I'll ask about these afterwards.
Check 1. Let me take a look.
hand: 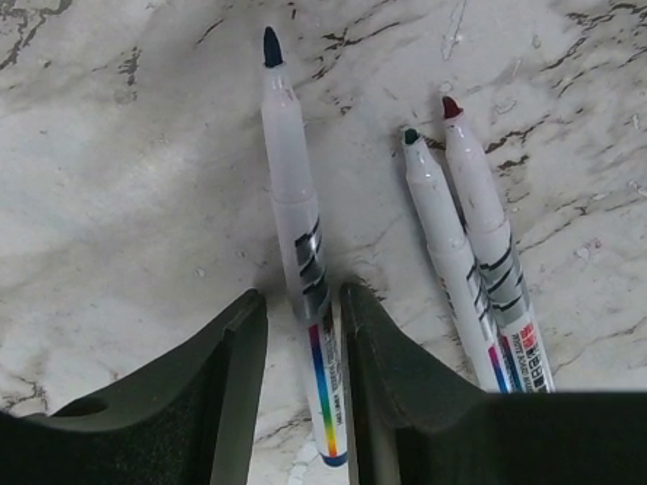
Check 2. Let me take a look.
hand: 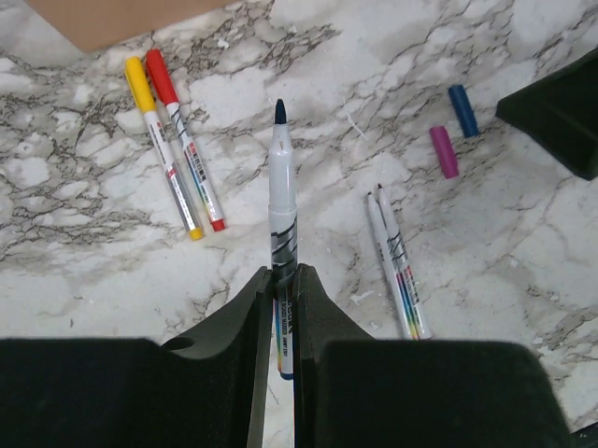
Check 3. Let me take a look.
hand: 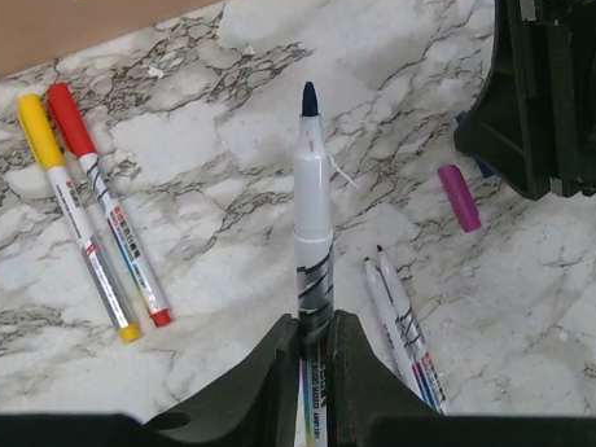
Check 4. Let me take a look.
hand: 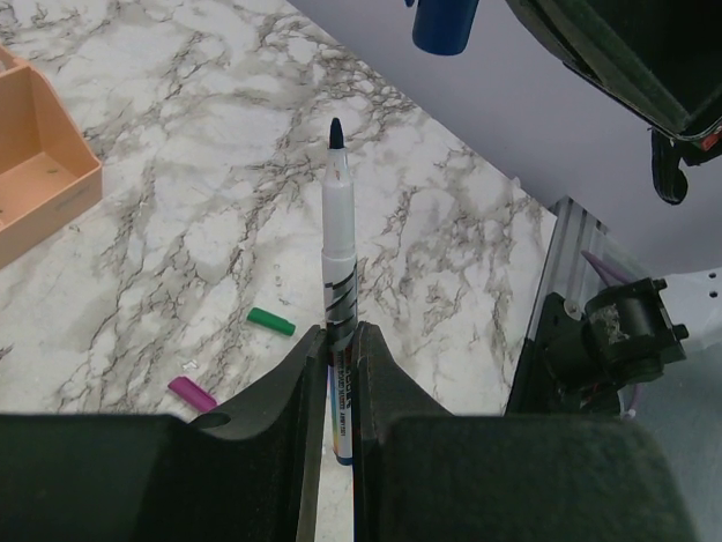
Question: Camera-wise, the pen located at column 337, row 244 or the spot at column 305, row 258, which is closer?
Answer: the pen located at column 337, row 244

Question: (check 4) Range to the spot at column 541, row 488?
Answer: approximately 1.2 inches

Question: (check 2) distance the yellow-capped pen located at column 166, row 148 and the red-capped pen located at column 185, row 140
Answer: approximately 0.6 inches

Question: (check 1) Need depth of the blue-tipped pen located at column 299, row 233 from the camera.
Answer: approximately 5.1 inches

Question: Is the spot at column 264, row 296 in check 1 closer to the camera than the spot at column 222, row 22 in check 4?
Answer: yes

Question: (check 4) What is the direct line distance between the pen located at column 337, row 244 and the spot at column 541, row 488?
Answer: approximately 3.9 inches

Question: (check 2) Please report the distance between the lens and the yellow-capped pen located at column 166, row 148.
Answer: approximately 10.6 inches

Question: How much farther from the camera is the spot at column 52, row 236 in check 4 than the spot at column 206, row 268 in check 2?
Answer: 2.7 inches

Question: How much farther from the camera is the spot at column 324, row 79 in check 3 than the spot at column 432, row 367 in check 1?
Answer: 8.6 inches

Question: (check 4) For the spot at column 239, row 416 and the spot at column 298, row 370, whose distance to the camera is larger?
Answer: the spot at column 298, row 370

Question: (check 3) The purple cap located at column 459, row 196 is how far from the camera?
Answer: approximately 11.7 inches

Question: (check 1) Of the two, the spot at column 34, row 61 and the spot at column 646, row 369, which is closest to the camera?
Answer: the spot at column 34, row 61

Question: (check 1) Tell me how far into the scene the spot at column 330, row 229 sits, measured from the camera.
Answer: approximately 5.4 inches

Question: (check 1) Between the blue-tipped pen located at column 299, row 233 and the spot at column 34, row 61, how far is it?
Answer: approximately 2.5 inches

